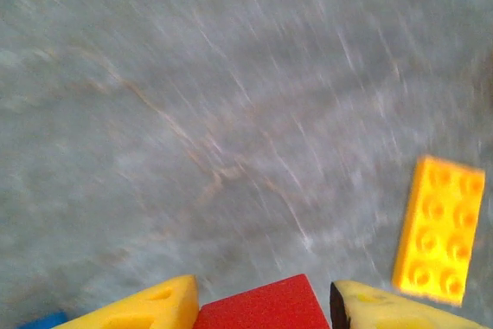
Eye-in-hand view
Which half of the photo would a careless crop have to discard to lose the yellow lego at 432,265, right or left?
Answer:
right
Was the camera aimed too far left to have the yellow lego at 432,265 centred?
Answer:
yes
